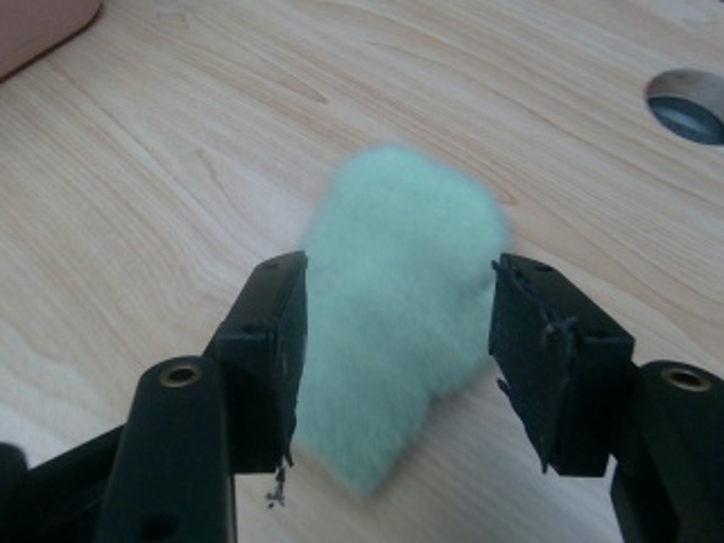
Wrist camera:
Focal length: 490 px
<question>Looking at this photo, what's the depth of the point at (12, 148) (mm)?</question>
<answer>about 210 millimeters</answer>
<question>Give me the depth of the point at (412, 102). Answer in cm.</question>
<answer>about 22.5 centimeters</answer>
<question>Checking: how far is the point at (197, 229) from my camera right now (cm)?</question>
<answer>about 19.1 centimeters</answer>
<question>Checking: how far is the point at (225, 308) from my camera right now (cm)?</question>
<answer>about 17.5 centimeters</answer>
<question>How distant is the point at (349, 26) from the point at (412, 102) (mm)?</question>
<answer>about 63 millimeters</answer>
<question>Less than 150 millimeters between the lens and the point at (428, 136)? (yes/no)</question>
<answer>no</answer>
